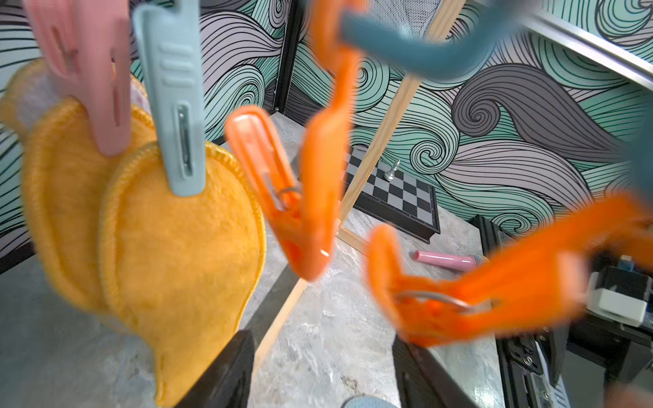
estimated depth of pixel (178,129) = 9.3 cm
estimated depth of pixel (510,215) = 70.6 cm
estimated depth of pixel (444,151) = 68.0 cm
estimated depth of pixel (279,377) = 30.3 cm
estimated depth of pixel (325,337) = 35.3 cm
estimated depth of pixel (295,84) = 73.8 cm
